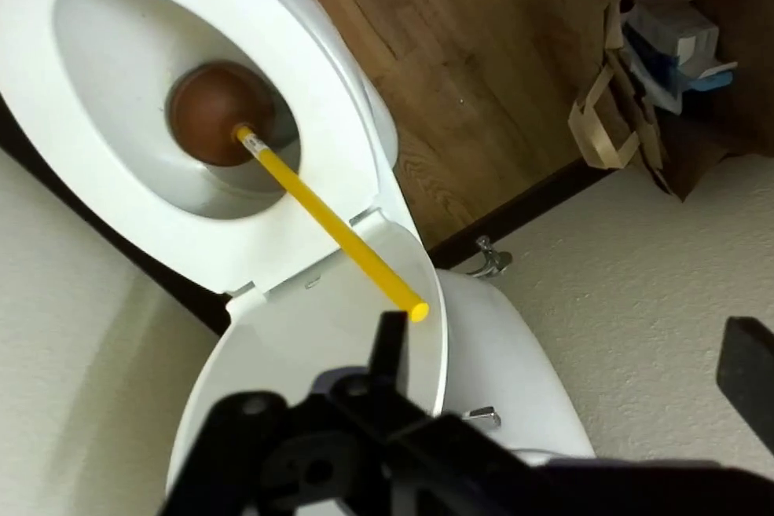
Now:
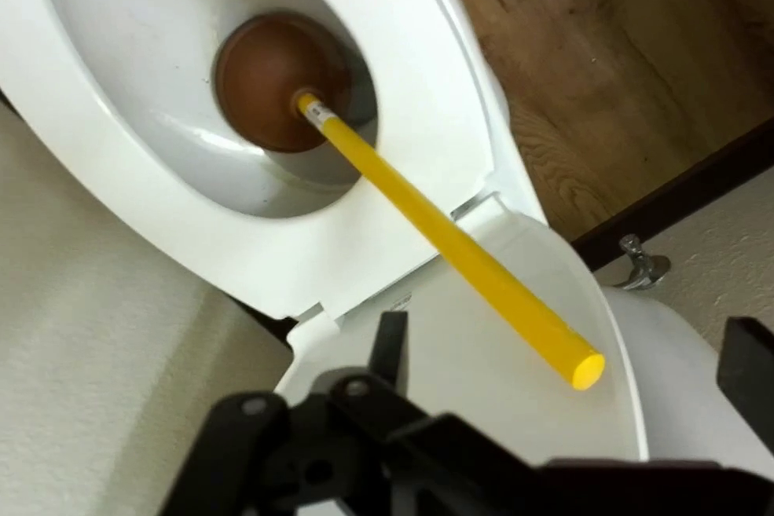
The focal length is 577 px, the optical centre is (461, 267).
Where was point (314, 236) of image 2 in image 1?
[250, 233]
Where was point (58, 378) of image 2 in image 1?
[14, 342]
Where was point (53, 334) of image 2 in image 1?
[6, 305]
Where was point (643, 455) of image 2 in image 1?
[444, 352]
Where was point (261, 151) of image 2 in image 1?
[200, 164]
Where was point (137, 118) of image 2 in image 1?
[112, 140]
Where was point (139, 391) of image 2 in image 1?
[80, 355]
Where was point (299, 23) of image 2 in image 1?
[237, 72]
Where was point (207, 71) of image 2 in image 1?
[162, 102]
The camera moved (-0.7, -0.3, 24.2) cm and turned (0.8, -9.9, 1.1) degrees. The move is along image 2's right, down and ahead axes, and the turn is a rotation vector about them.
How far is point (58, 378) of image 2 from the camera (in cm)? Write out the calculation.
In image 1: (14, 342)
Lens distortion: small
Without the rotation = (14, 342) rotated by (-0.8, 9.9, -1.1) degrees = (157, 349)
Shift in x = 157 - 58 = 99 px
Pixels from centre = 157 - 461 = -304 px
Depth = (focal length * move right - pixels from centre * move ahead) / shift = (577 * (-0.7) - (-304) * 24.2) / 99 = (-403.9 - (-7356.8)) / 99 = 6952.9 / 99 = 70.2 cm
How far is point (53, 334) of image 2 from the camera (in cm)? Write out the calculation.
In image 1: (6, 305)
Lens distortion: small
Without the rotation = (6, 305) rotated by (-0.8, 9.9, -1.1) degrees = (150, 315)
Shift in x = 150 - 53 = 97 px
Pixels from centre = 150 - 461 = -311 px
Depth = (focal length * move right - pixels from centre * move ahead) / shift = (577 * (-0.7) - (-311) * 24.2) / 97 = (-403.9 - (-7526.2)) / 97 = 7122.3 / 97 = 73.4 cm
